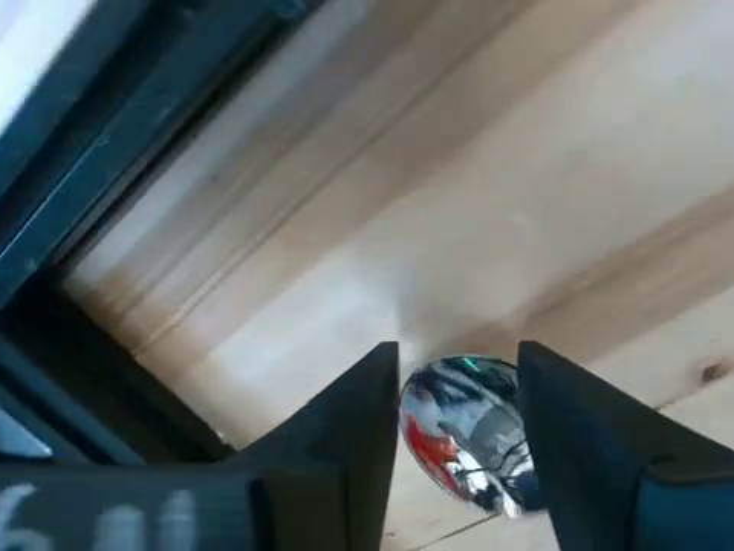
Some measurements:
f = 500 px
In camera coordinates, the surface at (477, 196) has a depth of 10.1cm.
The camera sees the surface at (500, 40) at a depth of 8.8cm.
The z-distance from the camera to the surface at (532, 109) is 9.2cm.
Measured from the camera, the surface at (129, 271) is 12.9cm away.
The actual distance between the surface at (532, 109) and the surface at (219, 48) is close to 5.9cm.
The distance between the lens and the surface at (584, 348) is 10.9cm.
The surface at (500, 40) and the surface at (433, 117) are 1.8cm apart.
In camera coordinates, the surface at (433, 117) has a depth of 9.7cm.
